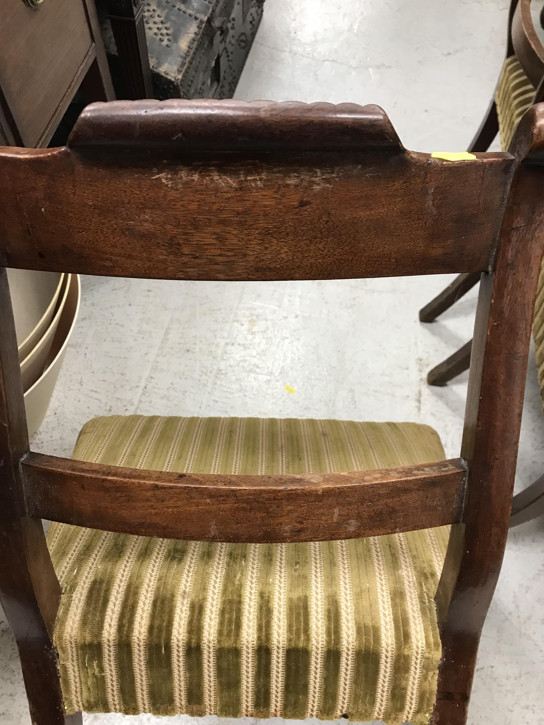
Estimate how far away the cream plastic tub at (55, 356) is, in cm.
108.6
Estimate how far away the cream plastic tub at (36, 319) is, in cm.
115.8
